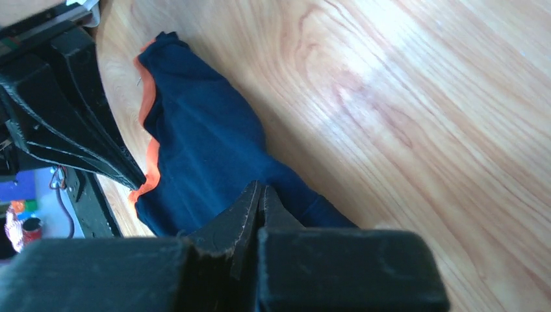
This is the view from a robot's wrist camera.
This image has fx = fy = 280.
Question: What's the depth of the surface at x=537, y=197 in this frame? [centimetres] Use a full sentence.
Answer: The surface at x=537, y=197 lies at roughly 10.3 cm from the camera.

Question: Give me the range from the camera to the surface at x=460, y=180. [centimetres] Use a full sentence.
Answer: The surface at x=460, y=180 has a depth from the camera of 11.7 cm.

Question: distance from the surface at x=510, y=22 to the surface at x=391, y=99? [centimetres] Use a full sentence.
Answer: The distance of the surface at x=510, y=22 from the surface at x=391, y=99 is about 4.8 cm.

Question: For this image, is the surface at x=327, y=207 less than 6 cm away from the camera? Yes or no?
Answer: No.

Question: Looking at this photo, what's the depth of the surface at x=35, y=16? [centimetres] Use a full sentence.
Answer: The range from the camera to the surface at x=35, y=16 is 14.9 cm.

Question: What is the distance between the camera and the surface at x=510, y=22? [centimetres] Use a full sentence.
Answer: From the viewpoint of this photo, the surface at x=510, y=22 is 9.9 cm away.

